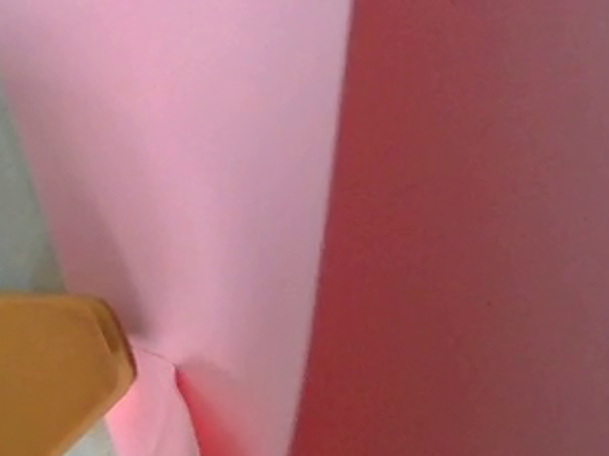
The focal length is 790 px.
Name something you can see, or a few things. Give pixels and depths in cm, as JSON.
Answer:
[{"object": "sheet", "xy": [509, 228], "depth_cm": 7.3}]

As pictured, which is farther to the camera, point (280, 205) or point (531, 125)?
point (280, 205)

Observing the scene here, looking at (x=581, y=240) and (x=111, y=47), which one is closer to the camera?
(x=581, y=240)

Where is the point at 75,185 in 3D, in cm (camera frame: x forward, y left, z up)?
(12.3, 3.6, 0.7)

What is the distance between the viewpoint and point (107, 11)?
0.348 feet

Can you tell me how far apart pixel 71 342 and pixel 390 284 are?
0.049 m

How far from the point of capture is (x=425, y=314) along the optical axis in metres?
0.082

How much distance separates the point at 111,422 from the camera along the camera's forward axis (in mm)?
134

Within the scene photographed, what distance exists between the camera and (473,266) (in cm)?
7.6

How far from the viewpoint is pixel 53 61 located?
118mm

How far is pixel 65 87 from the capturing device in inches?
4.63

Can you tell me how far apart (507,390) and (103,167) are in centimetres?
6.8

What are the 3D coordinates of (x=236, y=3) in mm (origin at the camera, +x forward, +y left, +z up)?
(90, 8, 25)

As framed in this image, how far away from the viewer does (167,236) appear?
0.110m

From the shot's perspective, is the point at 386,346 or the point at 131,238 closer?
the point at 386,346

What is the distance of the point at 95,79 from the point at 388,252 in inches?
2.10

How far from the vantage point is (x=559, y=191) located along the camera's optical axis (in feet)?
0.226

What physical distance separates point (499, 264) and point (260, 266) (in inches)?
1.29
